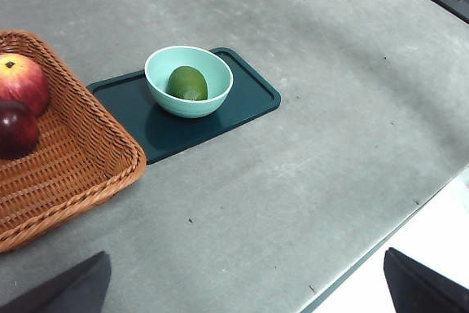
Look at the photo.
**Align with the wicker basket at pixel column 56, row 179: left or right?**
left

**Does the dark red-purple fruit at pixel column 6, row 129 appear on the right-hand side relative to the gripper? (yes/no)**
no

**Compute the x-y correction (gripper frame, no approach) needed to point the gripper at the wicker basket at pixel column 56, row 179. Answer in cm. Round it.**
left 22 centimeters, down 9 centimeters

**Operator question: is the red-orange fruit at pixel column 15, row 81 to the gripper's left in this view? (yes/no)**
yes

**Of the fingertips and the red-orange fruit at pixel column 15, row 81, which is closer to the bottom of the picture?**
the fingertips

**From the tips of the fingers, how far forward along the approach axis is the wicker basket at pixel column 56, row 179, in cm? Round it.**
29 centimeters

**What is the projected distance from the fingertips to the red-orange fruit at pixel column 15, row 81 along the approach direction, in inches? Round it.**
13 inches

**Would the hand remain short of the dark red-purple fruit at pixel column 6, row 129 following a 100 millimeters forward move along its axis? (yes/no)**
yes

